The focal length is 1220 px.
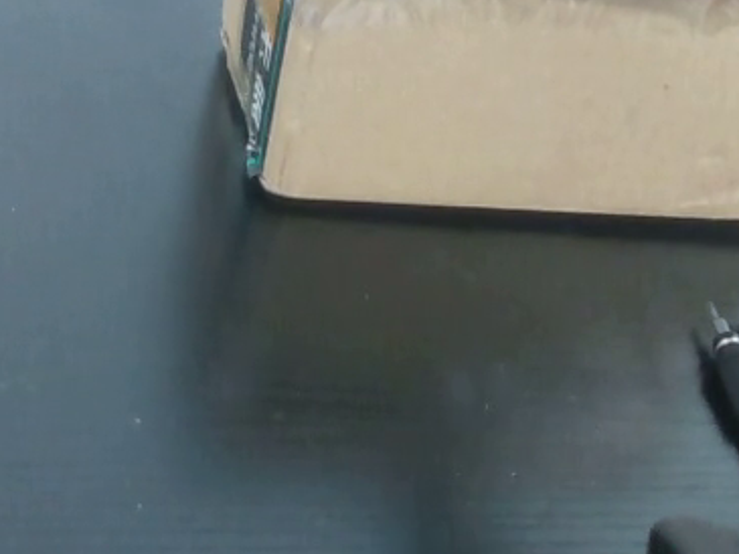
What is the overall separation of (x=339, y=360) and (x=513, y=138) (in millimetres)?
106

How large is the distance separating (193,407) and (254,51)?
0.15 metres

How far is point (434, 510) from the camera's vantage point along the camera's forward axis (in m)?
0.31

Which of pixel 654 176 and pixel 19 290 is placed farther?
pixel 654 176

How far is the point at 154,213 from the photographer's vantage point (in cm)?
38.7

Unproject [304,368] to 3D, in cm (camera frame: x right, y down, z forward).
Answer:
(-1.8, 2.6, 34.2)

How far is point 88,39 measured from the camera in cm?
46.8

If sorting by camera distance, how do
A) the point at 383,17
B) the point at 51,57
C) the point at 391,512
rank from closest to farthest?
the point at 391,512 < the point at 383,17 < the point at 51,57

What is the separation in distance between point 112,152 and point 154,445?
0.14m

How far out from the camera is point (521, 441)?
33.6 cm

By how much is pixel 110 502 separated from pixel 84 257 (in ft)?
0.32

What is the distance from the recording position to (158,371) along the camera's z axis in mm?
327

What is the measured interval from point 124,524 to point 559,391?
13.8 cm

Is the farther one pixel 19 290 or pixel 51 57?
pixel 51 57

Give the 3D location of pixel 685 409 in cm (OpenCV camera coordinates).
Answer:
(9.1, 3.9, 36.4)

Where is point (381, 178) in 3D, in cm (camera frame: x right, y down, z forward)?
(0.4, -3.2, 40.7)

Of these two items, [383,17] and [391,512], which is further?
[383,17]

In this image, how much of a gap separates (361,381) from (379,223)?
0.269 ft

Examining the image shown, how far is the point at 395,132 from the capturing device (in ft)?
1.30

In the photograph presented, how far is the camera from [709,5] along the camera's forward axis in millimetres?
387

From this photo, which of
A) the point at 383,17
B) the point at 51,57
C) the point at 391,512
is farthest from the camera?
the point at 51,57

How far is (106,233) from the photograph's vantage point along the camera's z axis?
0.37m

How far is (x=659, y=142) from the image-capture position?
1.378 feet
